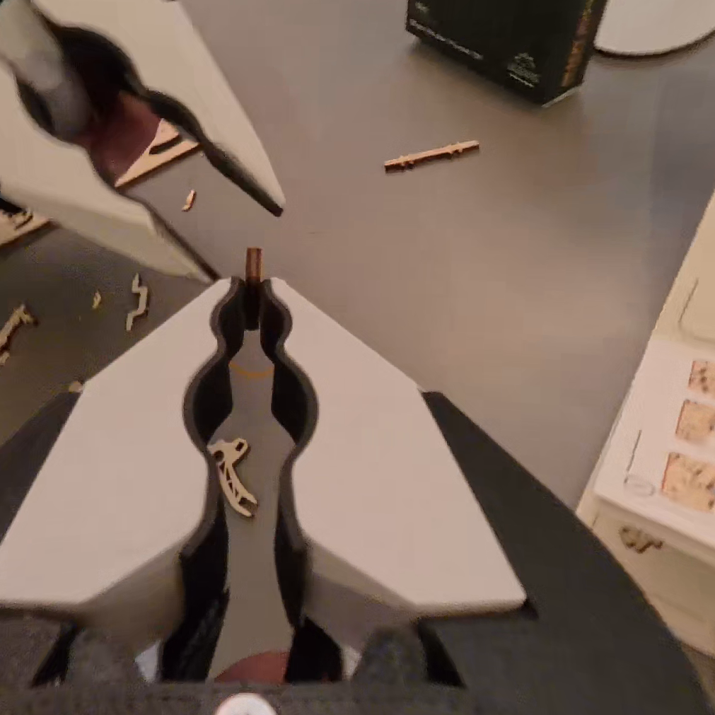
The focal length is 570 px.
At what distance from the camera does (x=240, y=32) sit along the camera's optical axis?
0.347 m

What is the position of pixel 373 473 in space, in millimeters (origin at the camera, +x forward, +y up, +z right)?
(82, -16, 1)

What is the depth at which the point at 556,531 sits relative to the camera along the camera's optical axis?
7.9cm

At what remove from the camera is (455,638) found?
64 millimetres

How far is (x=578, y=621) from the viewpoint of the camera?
0.069 meters

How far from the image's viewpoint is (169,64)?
5.79 inches

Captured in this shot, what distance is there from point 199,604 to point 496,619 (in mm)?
159

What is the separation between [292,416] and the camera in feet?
0.348

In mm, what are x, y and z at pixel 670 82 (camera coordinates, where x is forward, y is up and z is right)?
(264, 116, 125)

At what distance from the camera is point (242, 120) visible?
15.4 cm

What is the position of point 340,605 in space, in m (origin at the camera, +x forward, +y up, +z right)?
(0.072, -0.030, -0.003)

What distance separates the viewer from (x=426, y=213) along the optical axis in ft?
0.850

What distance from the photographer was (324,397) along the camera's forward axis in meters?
0.095
